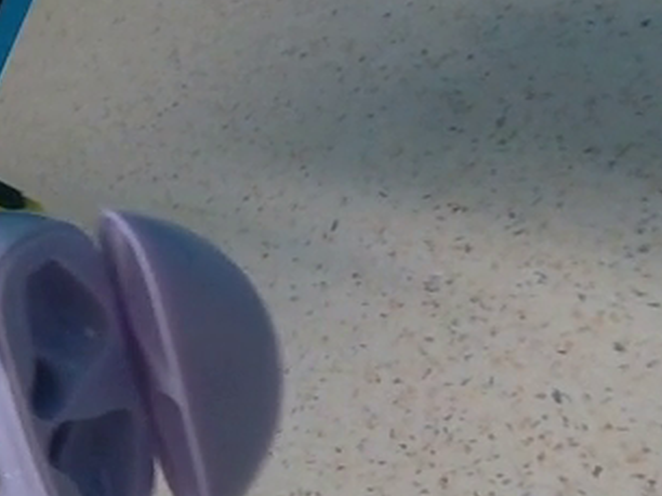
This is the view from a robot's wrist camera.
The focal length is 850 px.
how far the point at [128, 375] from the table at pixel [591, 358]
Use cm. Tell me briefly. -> Approximately 21.3 cm.
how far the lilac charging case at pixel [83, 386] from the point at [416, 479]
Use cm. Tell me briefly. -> Approximately 22.6 cm.
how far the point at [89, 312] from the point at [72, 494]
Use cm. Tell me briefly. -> Approximately 2.3 cm.
